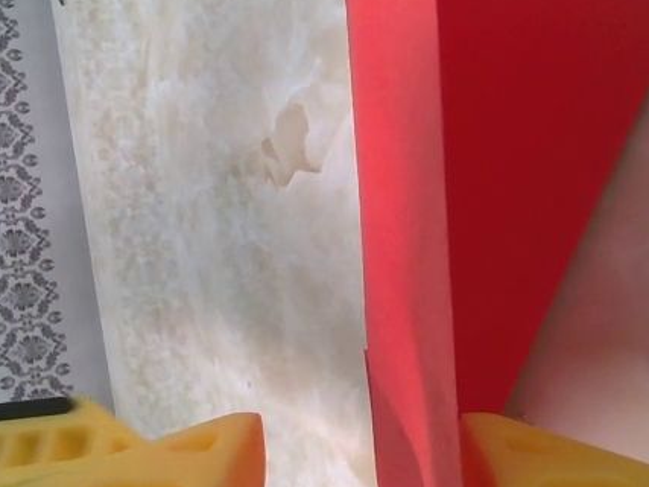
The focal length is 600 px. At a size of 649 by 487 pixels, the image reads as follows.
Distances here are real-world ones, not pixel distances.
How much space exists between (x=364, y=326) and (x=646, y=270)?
3.90 inches

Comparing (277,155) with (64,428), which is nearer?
(64,428)

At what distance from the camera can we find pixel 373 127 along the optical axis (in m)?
0.159

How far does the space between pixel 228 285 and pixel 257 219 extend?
55 mm

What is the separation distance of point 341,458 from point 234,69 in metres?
0.157

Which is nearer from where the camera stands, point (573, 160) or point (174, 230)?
point (573, 160)

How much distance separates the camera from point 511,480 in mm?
69

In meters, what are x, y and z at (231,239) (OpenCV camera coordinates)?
(-0.042, -0.002, 0.277)

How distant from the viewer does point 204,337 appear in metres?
0.337

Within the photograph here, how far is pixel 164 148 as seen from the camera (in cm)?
34.7

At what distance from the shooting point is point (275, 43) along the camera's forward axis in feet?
0.691

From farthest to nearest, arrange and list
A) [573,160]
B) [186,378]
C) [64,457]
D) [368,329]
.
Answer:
1. [186,378]
2. [368,329]
3. [64,457]
4. [573,160]

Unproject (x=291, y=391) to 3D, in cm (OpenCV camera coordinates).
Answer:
(-1.3, 6.0, 24.5)

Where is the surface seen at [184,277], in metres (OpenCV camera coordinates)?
(-0.080, 0.019, 0.352)

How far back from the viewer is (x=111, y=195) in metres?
0.497

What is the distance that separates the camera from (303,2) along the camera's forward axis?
19.0 centimetres

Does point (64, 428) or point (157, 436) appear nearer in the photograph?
point (64, 428)

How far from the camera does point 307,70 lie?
0.195 meters

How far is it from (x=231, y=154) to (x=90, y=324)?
483 millimetres

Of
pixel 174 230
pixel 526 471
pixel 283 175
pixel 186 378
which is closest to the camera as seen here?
pixel 526 471

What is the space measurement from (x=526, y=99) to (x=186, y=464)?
0.088 meters

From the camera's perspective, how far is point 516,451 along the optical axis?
7.6 cm

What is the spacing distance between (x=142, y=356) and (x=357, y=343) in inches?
13.39
